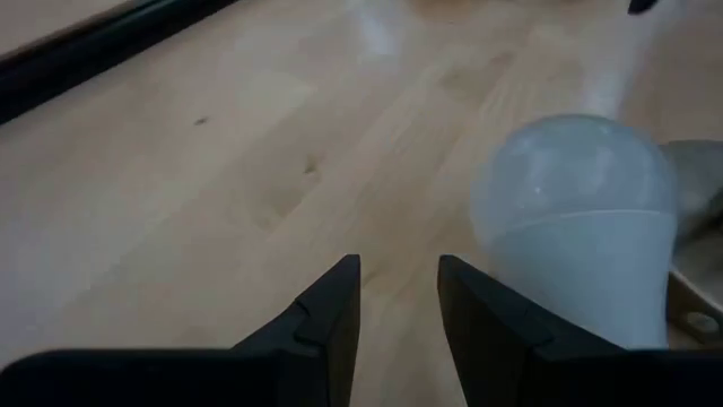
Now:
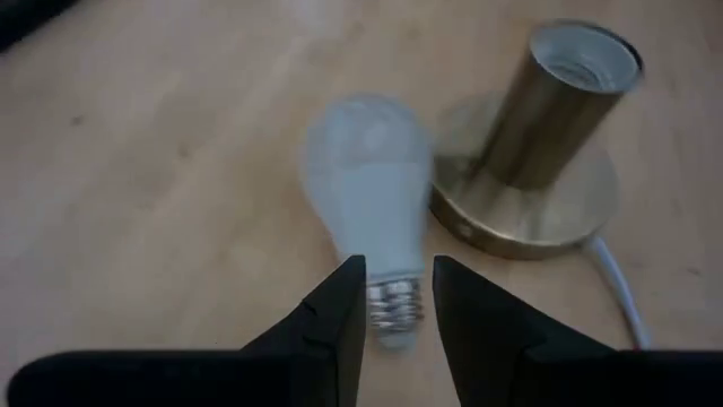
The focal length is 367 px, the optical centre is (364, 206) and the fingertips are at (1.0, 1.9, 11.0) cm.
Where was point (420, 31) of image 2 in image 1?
[582, 69]
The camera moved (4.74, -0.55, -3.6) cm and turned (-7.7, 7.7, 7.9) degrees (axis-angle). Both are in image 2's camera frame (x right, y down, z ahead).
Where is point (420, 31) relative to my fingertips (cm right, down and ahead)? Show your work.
Match in image 1: (582, 69)
Lens distortion: small
With the camera's turn undone = (582, 69) rotated by (7.7, -7.7, -7.9) degrees = (508, -5)
Disparity in x = 508 - 420 = 88 px
Pixels from centre = 508 - 364 = 144 px
Depth = (focal length * move right - pixels from centre * move ahead) / disparity = (367 * 4.74 - 144 * (-3.6)) / 88 = (1739.58 - (-518.4)) / 88 = 2257.98 / 88 = 25.7 cm
Right of the camera = (x - centre x) * depth / focal length = (420 - 364) * 25.7 / 367 = 3.9 cm
Down from the camera = (y - centre y) * depth / focal length = (31 - 206) * 25.7 / 367 = -12.3 cm
From the fingertips = (right, down, depth) - fingertips = (3.9, -12.3, 25.7) - (1.0, 1.9, 11.0) = (2.9, -14.2, 14.7) cm
Would closing now pinch that exact spot? no
